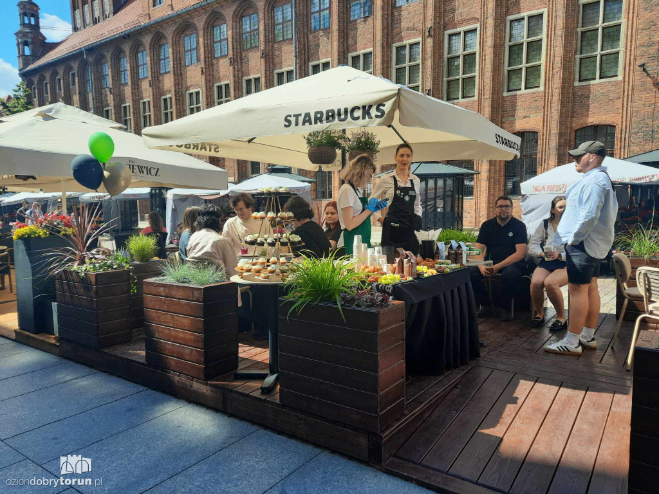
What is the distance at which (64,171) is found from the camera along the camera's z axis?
5008mm

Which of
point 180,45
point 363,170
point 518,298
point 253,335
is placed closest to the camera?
point 363,170

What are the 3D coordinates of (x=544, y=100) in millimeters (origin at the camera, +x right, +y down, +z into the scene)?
(8388, -5705, 16984)

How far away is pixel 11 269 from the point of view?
1188cm

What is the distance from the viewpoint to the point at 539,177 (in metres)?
9.98

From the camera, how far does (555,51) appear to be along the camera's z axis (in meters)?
16.6

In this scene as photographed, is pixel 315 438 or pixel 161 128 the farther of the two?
pixel 161 128

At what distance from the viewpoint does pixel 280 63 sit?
79.4ft

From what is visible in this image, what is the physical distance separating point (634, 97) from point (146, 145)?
16957 mm

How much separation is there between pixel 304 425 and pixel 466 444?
102 centimetres

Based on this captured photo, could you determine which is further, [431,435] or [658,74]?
[658,74]

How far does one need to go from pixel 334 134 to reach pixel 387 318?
289 cm

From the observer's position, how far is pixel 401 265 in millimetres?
3312

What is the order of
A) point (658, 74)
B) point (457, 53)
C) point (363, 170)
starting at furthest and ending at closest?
point (457, 53) > point (658, 74) > point (363, 170)

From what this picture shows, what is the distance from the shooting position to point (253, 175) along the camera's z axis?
2670 cm

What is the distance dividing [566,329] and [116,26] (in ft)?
130

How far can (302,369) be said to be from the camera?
112 inches

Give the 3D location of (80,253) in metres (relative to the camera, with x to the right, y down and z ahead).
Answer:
(-2.70, 0.07, 4.73)

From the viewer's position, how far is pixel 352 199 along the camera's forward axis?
4.09m

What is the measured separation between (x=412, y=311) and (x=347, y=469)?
1.31 m

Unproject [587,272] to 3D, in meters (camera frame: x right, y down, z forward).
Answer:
(2.42, 0.24, 4.07)

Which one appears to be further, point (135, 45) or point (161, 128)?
point (135, 45)

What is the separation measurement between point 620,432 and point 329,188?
21827 mm
